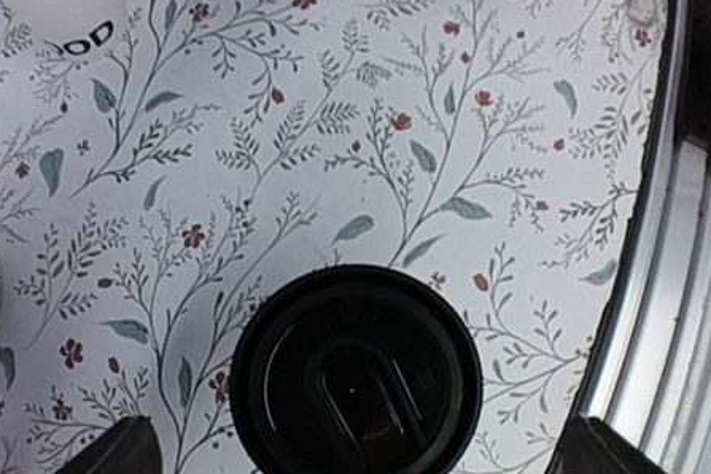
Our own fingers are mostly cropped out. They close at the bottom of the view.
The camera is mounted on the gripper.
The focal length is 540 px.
<question>Hey, is the cup near <357, 379> within 36 millimetres of your fingertips right now? (Y/N)</question>
<answer>N.</answer>
